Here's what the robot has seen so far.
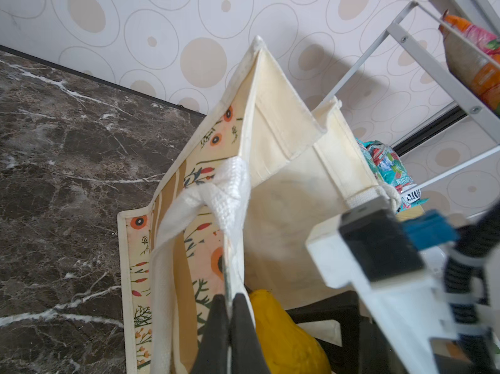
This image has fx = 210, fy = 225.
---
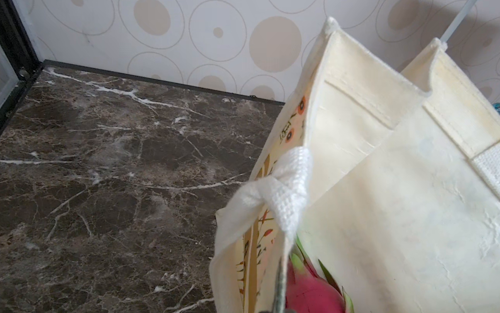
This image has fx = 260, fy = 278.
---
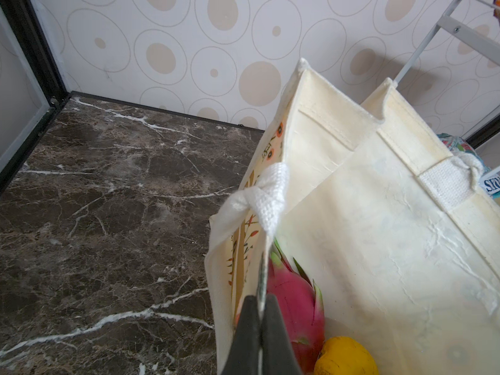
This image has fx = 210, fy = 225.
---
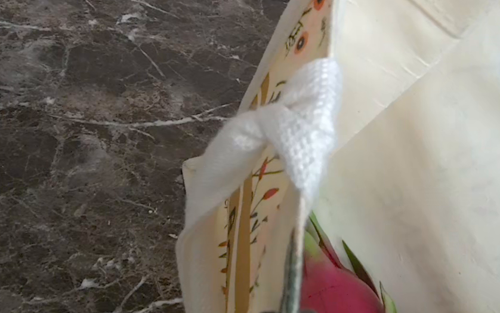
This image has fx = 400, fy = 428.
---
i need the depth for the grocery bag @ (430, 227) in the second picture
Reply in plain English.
I'd estimate 20.1 centimeters.

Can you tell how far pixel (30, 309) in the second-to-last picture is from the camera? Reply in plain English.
25.6 centimeters from the camera.

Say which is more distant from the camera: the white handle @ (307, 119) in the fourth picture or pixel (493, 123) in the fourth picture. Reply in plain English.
I'd go with pixel (493, 123) in the fourth picture.

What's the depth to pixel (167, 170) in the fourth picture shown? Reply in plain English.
Maybe 38.2 centimeters.

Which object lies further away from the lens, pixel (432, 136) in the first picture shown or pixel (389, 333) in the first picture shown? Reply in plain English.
Farther: pixel (432, 136) in the first picture shown

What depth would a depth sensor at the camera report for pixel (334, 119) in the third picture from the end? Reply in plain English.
The camera is 16.5 centimeters from pixel (334, 119) in the third picture from the end.

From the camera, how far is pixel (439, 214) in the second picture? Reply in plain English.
About 19.5 centimeters from the camera.

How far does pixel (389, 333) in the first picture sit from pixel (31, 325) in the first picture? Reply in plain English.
That's roughly 32.7 centimeters.

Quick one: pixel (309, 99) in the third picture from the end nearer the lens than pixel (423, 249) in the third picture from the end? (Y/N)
Y

